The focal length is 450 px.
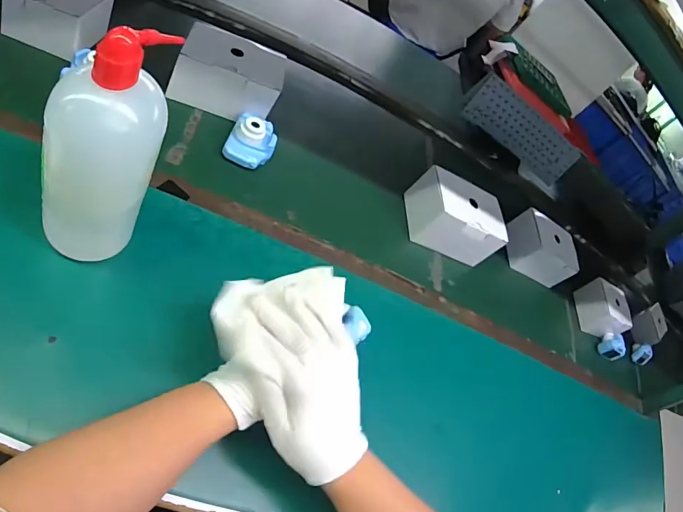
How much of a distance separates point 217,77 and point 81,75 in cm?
28.6

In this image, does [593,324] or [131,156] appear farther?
[593,324]

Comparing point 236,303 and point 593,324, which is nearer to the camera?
point 236,303

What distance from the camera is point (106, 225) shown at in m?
0.343

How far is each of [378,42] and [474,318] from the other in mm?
718

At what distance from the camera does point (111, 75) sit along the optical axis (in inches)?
9.50

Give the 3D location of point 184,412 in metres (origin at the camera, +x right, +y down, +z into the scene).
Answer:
(-0.118, 0.122, 0.313)

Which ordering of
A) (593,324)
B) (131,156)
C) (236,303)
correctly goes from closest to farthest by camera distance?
(131,156) → (236,303) → (593,324)

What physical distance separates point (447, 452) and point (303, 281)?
0.317m

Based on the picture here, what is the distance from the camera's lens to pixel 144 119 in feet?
0.943

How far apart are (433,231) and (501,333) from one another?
7.91 inches

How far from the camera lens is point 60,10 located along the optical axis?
42.0 centimetres

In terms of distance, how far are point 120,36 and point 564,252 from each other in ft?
2.736

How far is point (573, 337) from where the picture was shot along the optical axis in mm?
852

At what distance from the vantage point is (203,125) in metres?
0.560

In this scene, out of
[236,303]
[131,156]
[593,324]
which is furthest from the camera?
[593,324]

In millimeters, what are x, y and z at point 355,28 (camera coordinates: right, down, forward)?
(56, -564, 1009)

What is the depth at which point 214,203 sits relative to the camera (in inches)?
19.46

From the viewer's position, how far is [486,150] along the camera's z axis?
0.939 m

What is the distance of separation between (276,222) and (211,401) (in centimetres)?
26.3

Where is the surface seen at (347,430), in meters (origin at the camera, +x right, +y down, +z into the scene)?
(0.009, 0.144, 0.352)

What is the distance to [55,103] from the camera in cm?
25.3
